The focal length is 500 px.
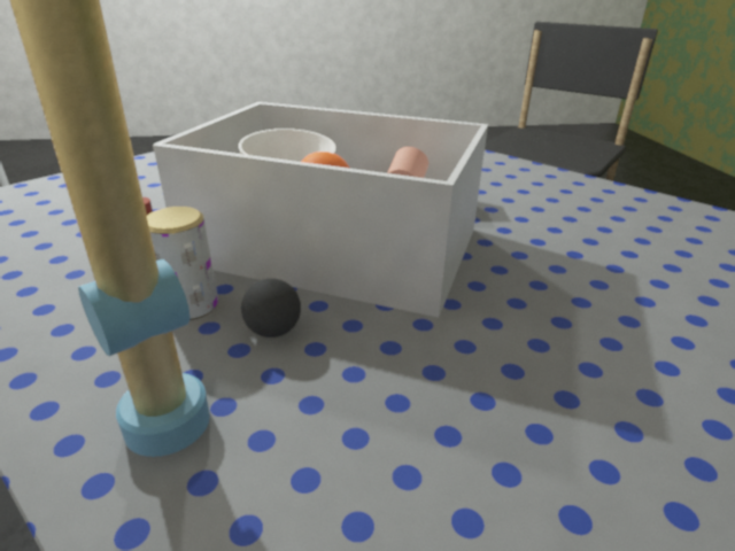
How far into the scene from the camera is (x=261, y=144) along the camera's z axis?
0.743 meters

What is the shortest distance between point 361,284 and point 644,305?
1.185ft

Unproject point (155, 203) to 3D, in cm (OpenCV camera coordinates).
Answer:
(-37.8, -12.8, 89.6)

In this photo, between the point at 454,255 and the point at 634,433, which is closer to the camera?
the point at 634,433

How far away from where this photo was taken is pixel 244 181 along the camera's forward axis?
0.610 m

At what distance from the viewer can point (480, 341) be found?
0.572m

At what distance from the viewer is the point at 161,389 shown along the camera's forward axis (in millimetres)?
413

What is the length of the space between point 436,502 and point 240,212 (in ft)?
1.352

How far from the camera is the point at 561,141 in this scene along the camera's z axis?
6.241 feet

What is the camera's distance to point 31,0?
0.258m

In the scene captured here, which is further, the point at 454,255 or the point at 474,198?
the point at 474,198

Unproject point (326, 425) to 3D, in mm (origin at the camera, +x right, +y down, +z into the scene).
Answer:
(-38, 138, 464)

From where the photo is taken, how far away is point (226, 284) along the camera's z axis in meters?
0.670

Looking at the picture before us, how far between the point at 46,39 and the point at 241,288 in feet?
1.373

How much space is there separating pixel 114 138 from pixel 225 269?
0.393 m

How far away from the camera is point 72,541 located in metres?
0.367

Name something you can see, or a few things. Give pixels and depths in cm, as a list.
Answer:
- can [186,254]: 55.4 cm
- ball [270,308]: 53.3 cm
